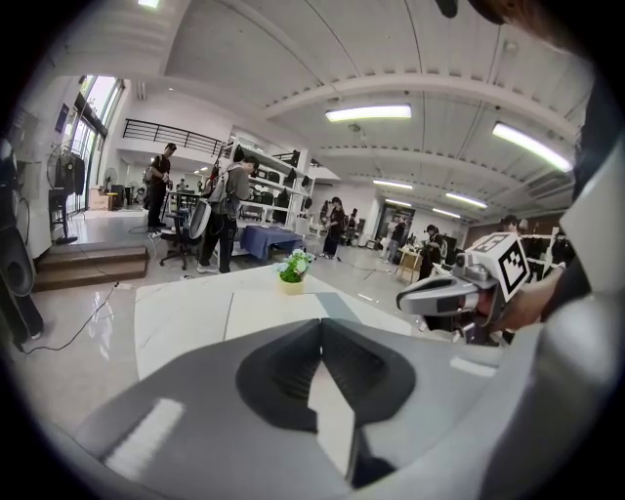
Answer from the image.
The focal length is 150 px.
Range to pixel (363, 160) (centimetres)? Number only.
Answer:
370.2
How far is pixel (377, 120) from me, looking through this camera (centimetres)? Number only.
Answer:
194.0
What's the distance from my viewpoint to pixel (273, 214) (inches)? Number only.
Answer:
156.7
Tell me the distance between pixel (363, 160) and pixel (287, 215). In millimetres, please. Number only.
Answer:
2659
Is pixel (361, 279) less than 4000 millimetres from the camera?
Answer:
Yes.
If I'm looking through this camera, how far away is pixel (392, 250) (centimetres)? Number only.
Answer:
455.8
